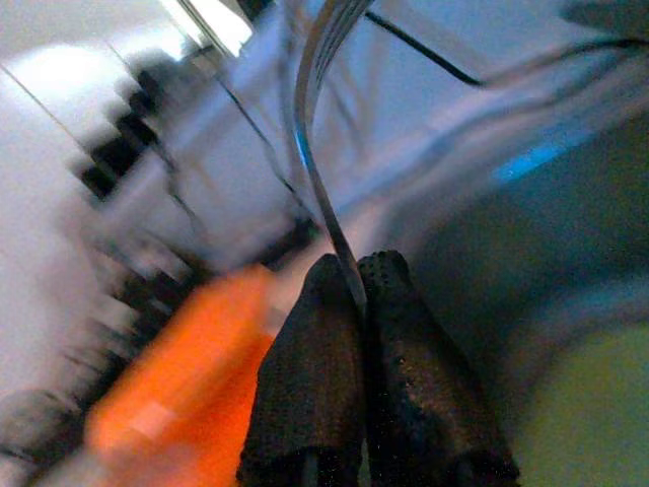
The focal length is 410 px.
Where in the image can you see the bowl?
(171, 375)

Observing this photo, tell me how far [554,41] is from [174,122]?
45.5cm

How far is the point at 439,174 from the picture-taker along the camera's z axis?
41.2 centimetres

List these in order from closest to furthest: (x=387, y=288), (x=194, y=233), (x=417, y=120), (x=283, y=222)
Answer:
(x=387, y=288), (x=417, y=120), (x=283, y=222), (x=194, y=233)

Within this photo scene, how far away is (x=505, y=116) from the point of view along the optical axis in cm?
39.5

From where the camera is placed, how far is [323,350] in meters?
0.063

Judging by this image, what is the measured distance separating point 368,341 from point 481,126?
40.0cm

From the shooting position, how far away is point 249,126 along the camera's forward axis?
0.517 meters

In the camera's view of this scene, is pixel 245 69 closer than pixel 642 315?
No

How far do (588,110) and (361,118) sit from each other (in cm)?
23.0

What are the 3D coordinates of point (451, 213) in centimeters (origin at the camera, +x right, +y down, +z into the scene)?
(11.4, -2.3, 36.4)

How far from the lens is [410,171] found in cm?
46.8

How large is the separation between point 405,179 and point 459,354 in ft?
1.364

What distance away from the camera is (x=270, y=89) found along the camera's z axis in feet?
1.566

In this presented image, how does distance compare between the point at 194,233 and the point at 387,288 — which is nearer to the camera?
the point at 387,288

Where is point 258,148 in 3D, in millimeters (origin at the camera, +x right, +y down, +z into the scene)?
(-88, -119, 533)

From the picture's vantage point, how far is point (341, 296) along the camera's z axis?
0.076 metres

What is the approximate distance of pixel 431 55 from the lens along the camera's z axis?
39.9cm
